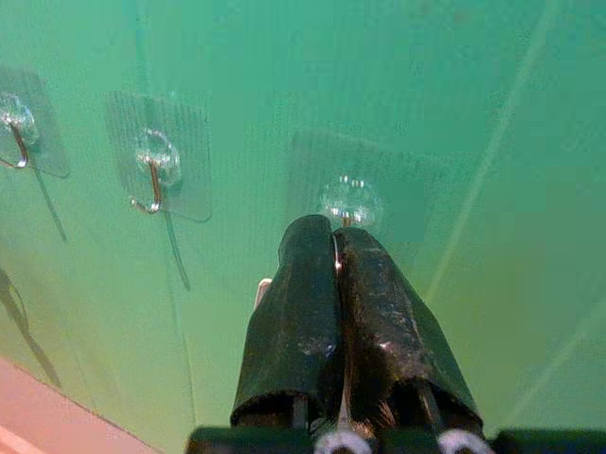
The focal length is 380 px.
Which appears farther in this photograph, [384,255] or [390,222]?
[390,222]

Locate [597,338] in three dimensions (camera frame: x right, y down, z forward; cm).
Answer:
(11.0, 4.3, 14.2)

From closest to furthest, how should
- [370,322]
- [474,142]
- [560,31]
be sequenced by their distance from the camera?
1. [370,322]
2. [560,31]
3. [474,142]

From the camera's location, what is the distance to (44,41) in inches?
6.71

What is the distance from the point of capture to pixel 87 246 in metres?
0.249

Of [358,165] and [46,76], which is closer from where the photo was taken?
[358,165]

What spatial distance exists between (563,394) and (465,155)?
0.116 meters

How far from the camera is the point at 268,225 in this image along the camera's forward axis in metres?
0.178

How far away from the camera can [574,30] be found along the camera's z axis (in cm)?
10.0

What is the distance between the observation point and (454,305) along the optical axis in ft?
0.522

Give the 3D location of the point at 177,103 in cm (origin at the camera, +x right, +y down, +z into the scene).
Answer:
(-5.3, -5.0, 16.2)

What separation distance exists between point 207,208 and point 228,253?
0.089 ft

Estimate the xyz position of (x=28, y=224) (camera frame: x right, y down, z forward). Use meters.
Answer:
(-0.188, 0.002, 0.262)

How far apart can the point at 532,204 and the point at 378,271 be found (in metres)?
0.085

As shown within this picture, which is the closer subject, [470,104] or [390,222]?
[470,104]

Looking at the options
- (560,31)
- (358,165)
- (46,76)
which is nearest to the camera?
(560,31)

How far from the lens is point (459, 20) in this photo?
10.8cm

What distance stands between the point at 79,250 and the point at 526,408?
0.272m

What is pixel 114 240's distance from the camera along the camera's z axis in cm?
23.3

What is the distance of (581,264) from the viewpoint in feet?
0.429

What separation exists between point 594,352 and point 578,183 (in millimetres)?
72

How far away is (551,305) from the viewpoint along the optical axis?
0.142 m

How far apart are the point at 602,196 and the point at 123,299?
27.1 centimetres
